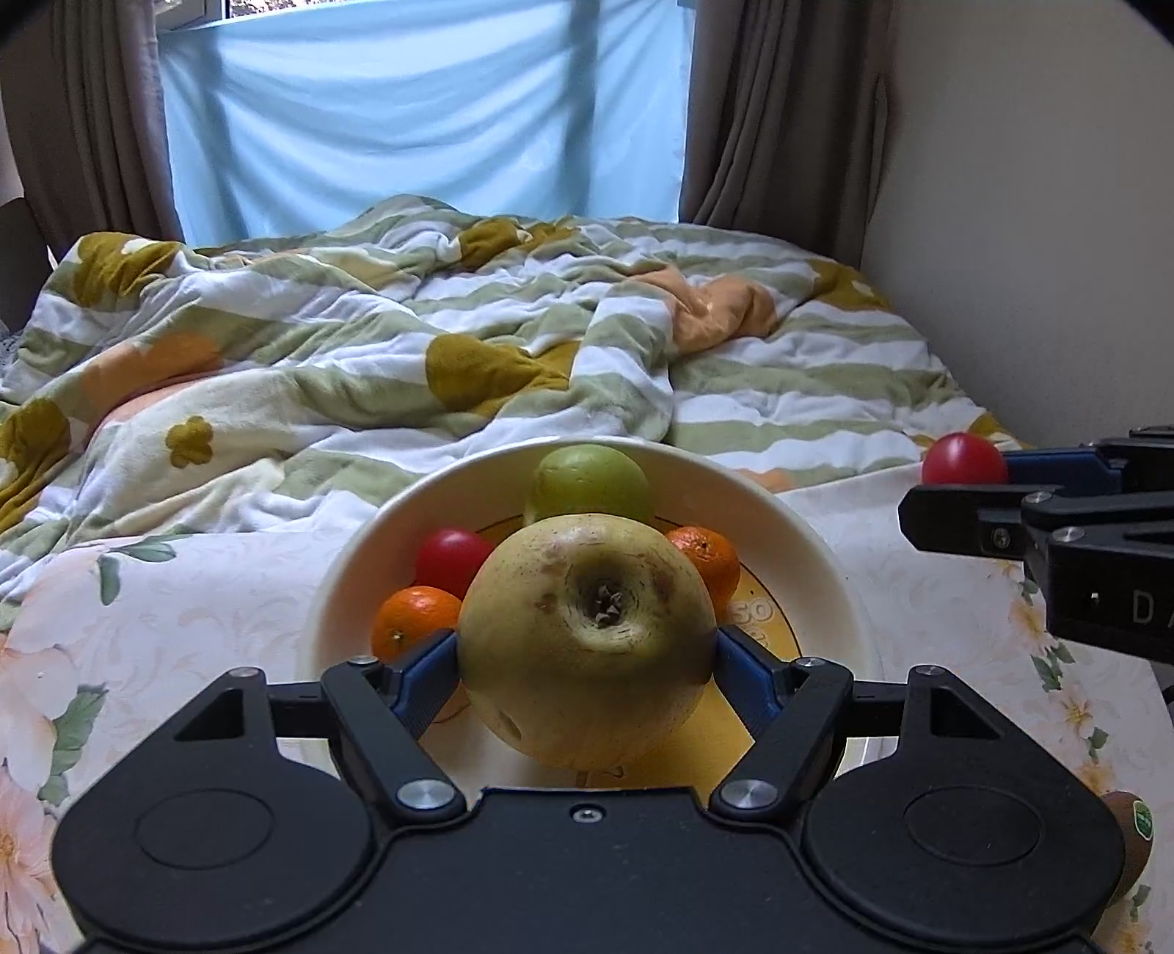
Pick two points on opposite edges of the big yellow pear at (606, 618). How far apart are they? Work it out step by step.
True size ~ 6.2 cm
Edges: (493, 732), (676, 549)
Apparent size = sqrt((676 - 493)**2 + (732 - 549)**2) = 259 px
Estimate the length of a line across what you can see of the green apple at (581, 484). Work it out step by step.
True size ~ 4.3 cm
Edges: (529, 485), (648, 484)
Apparent size = sqrt((648 - 529)**2 + (485 - 484)**2) = 119 px
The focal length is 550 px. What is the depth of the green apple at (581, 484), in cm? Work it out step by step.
Depth = focal length * true size / apparent size = 550 * 4.3 / 119 = 19.9 cm
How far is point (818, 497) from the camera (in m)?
0.280
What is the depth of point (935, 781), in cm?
5.6
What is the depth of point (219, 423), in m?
0.504
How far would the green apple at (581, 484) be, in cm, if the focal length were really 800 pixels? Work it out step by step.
Depth = focal length * true size / apparent size = 800 * 4.3 / 119 = 28.9 cm
